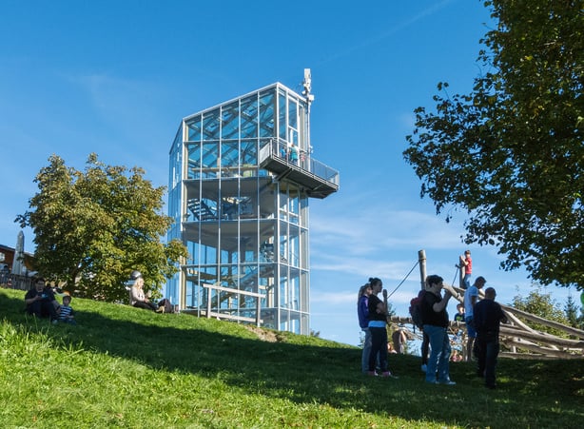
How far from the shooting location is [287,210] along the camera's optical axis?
3922cm

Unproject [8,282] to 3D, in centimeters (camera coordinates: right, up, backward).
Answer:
(-1273, -303, -2675)

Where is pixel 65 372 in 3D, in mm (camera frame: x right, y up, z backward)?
(-2580, -1796, -6785)

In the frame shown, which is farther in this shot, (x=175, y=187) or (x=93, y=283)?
(x=175, y=187)

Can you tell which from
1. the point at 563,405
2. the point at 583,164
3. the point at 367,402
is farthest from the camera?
the point at 583,164

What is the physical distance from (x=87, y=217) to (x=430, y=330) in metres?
22.2

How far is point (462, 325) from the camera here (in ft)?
60.0

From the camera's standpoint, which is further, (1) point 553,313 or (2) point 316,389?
(1) point 553,313

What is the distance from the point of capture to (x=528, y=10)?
1210 cm

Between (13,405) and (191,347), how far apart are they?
818 centimetres

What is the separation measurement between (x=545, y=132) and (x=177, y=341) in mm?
9502

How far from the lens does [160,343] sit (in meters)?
13.0

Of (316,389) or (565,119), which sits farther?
(565,119)

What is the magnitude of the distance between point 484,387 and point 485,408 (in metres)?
2.76

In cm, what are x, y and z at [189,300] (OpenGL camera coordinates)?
(-648, -542, -3778)

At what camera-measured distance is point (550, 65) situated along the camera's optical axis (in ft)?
40.3

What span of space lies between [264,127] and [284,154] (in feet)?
10.3

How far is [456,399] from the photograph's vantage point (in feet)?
27.9

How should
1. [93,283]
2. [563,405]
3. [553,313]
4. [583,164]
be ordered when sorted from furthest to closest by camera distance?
[553,313] → [93,283] → [583,164] → [563,405]

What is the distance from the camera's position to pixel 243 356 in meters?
13.0

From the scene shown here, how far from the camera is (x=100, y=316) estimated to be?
1634 cm

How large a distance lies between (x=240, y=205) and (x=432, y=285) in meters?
29.4

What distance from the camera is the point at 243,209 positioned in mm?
39125
